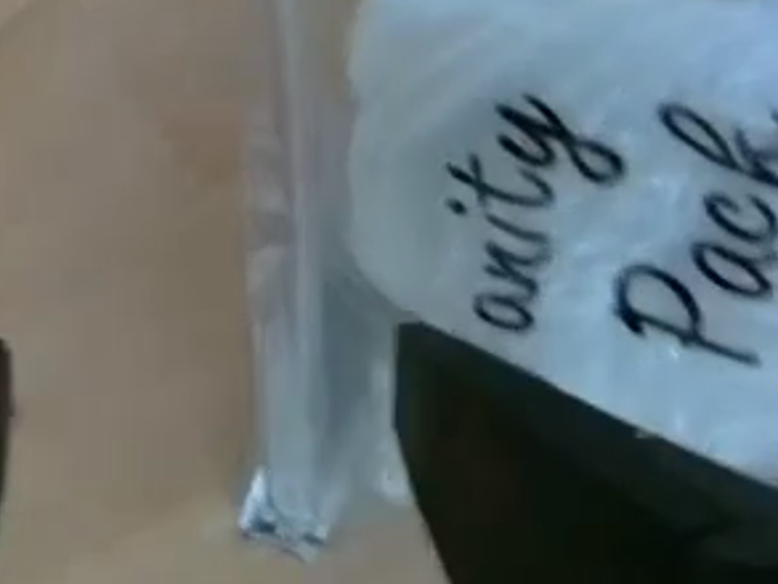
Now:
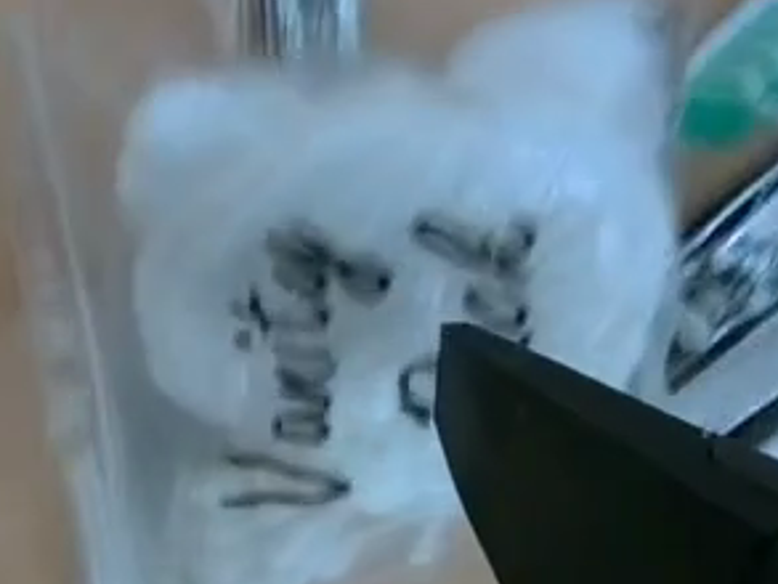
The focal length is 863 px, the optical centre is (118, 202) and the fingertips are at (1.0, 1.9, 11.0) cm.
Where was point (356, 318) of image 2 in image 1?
[583, 198]
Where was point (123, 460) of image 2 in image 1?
[315, 329]
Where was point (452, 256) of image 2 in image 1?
[702, 143]
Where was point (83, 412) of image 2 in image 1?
[278, 276]
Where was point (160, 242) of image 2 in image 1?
[381, 100]
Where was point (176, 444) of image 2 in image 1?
[368, 322]
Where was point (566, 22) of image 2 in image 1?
out of view
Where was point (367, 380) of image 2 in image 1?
[583, 272]
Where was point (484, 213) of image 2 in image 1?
[743, 102]
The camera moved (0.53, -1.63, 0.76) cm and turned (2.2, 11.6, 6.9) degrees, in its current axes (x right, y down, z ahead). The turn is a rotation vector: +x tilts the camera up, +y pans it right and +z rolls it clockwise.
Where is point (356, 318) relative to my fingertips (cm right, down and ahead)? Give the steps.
Same point in image 1: (583, 198)
Lens distortion: small
With the camera's turn undone = (583, 198) rotated by (-2.2, -11.6, -6.9) degrees = (376, 189)
Disparity in y = 189 - 318 = -129 px
Pixels from centre = 189 - 202 = -13 px
Depth = (focal length · move down - pixels from centre · move ahead) / disparity = (863 · (-1.63) - (-13) · 0.76) / (-129) = (-1406.69 - (-9.88)) / (-129) = -1396.81 / (-129) = 10.8 cm
Right of the camera = (x - centre x) · depth / focal length = (356 - 118) · 10.8 / 863 = 3.0 cm
Down from the camera = (y - centre y) · depth / focal length = (318 - 202) · 10.8 / 863 = 1.5 cm
From the fingertips = (right, down, depth) - fingertips = (3.0, 1.5, 10.8) - (1.0, 1.9, 11.0) = (2.0, -0.4, -0.2) cm
If I closed now, would that point be between the fingertips? maybe
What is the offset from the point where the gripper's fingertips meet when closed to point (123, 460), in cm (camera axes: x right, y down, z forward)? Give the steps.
Same point in image 1: (315, 329)
Lens distortion: small
With the camera's turn undone = (315, 329) rotated by (-2.2, -11.6, -6.9) degrees = (153, 345)
Disparity in y = 345 - 460 = -115 px
Pixels from centre = 345 - 202 = 143 px
Depth = (focal length · move down - pixels from centre · move ahead) / disparity = (863 · (-1.63) - 143 · 0.76) / (-115) = (-1406.69 - 108.68) / (-115) = -1515.37 / (-115) = 13.2 cm
Right of the camera = (x - centre x) · depth / focal length = (123 - 118) · 13.2 / 863 = 0.1 cm
Down from the camera = (y - centre y) · depth / focal length = (460 - 202) · 13.2 / 863 = 3.9 cm
From the fingertips = (right, down, depth) - fingertips = (0.1, 3.9, 13.2) - (1.0, 1.9, 11.0) = (-0.9, 2.0, 2.2) cm
If I closed now, would that point be between the fingertips? no
